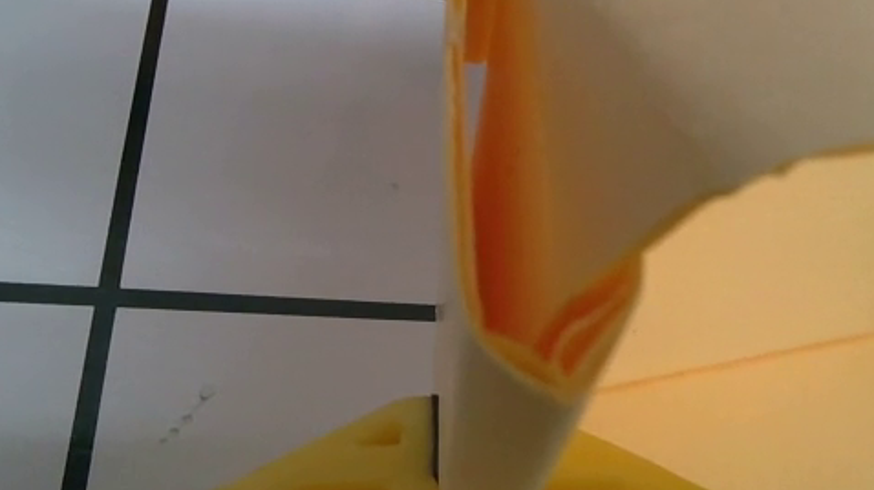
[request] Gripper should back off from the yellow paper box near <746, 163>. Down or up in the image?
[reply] down
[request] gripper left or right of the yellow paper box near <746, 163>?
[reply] left
